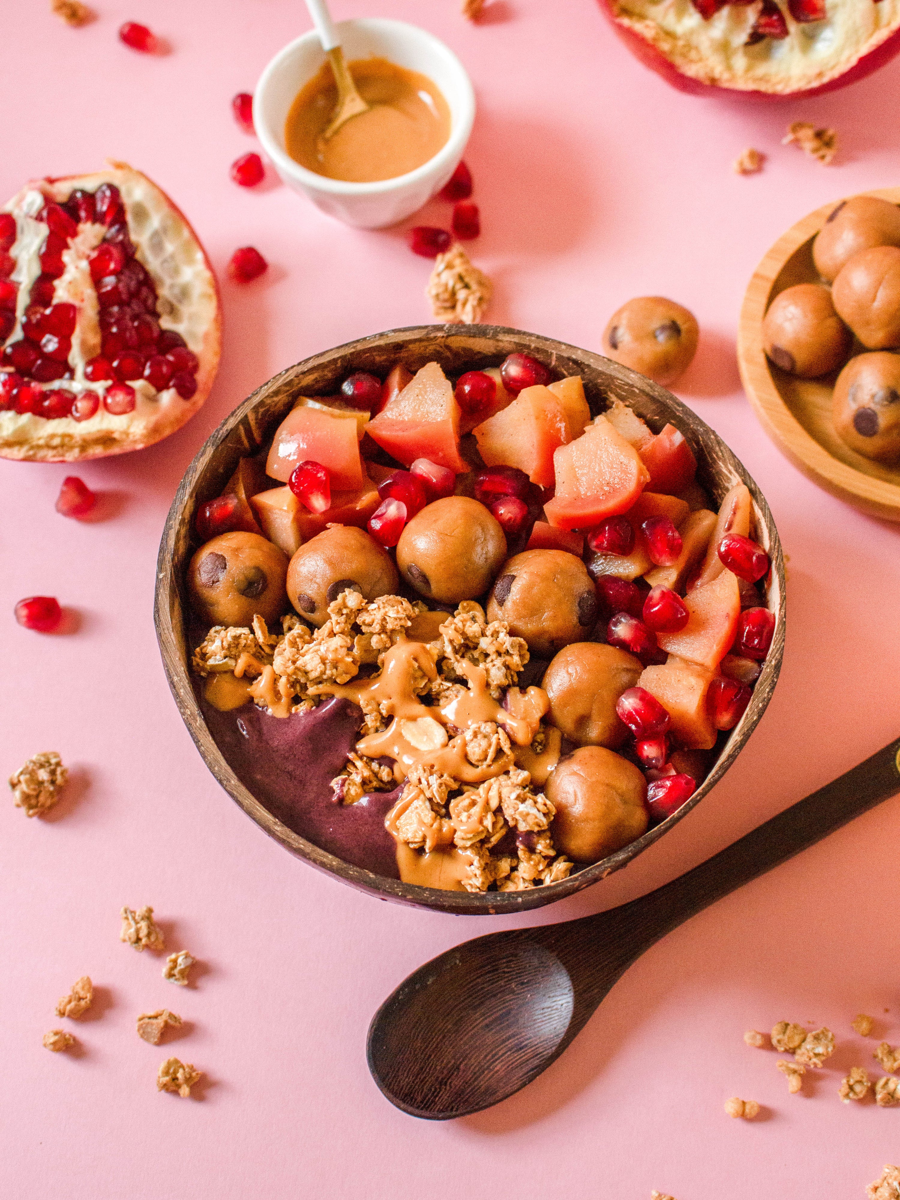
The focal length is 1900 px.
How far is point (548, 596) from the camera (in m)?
0.449
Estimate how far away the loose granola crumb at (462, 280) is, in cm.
53.0
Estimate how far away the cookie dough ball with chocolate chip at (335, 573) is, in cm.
45.3
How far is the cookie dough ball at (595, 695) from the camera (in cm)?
44.4
